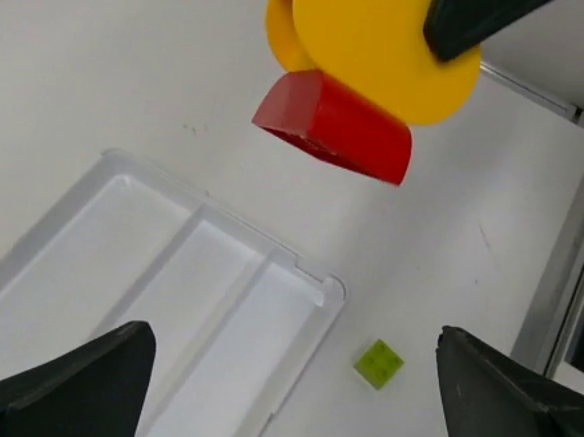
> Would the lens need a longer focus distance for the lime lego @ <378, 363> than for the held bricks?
yes
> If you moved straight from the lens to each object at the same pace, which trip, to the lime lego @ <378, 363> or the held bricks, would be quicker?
the held bricks
